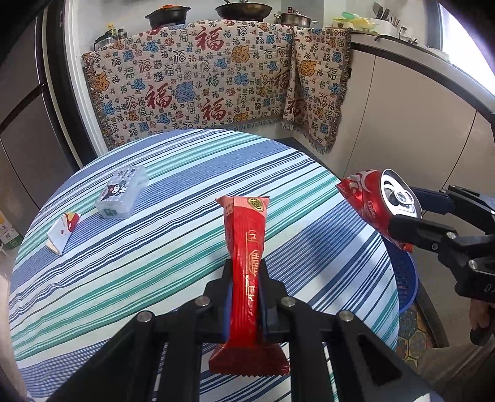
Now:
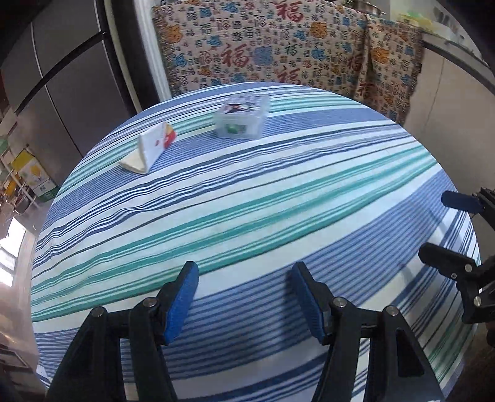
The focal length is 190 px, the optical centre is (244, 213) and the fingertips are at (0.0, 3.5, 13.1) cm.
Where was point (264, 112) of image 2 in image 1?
[138, 186]
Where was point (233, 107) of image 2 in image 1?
[109, 190]
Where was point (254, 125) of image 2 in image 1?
[120, 209]
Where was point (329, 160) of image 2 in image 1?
[179, 233]
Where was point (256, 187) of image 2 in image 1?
[117, 269]
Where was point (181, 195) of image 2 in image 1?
[77, 276]
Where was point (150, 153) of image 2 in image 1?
[58, 241]
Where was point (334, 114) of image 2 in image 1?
[214, 165]
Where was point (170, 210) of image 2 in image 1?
[73, 287]
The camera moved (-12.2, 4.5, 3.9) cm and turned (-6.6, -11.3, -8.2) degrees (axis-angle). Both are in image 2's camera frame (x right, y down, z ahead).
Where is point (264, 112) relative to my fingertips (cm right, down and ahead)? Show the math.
Match in image 1: (138, 186)
Lens distortion: too large to triangulate
Depth by eye ≈ 19.4 cm
Right of the camera ≈ 2.3 cm
Down from the camera ≈ -11.6 cm
Offset = (right, down, depth) − fingertips = (2.3, -11.6, 19.4) − (0.0, 3.5, 13.1) = (2.3, -15.1, 6.3) cm
Between the fingers? no
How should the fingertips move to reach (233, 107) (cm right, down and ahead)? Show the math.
Match in image 1: (109, 190)
Lens distortion: too large to triangulate
Depth by eye ≈ 20.0 cm
Right of the camera ≈ -1.3 cm
Down from the camera ≈ -12.6 cm
Offset = (right, down, depth) − fingertips = (-1.3, -12.6, 20.0) − (0.0, 3.5, 13.1) = (-1.3, -16.1, 6.9) cm
Between the fingers? no
